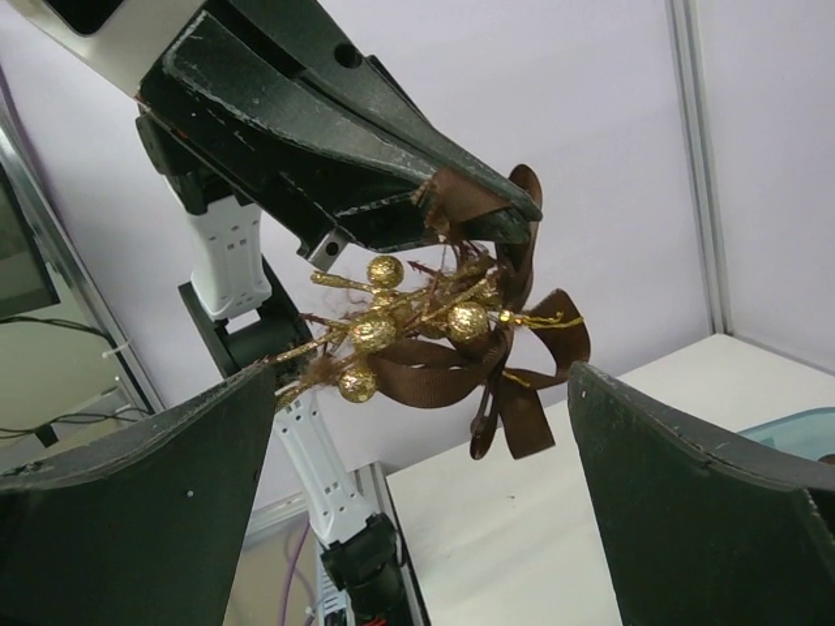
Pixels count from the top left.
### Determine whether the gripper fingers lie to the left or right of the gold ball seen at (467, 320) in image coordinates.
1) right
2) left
2

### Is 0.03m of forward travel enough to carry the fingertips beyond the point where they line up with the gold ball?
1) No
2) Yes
2

